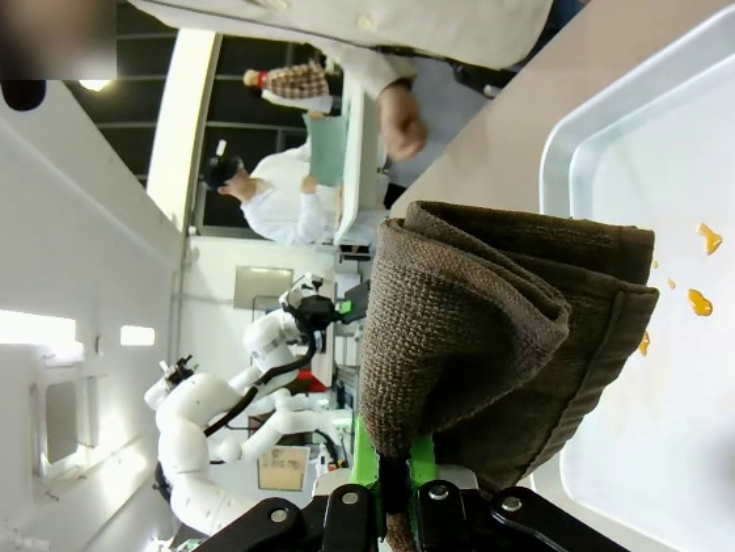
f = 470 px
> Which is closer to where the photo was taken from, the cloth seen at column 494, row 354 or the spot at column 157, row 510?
the cloth seen at column 494, row 354
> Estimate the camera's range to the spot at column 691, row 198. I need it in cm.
around 27.1 centimetres
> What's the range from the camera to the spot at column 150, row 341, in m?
around 4.611 metres
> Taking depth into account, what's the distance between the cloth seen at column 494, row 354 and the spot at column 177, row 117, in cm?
around 617.9 centimetres
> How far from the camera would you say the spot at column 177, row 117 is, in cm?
around 544.1 centimetres
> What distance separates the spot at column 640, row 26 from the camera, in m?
around 0.314 metres
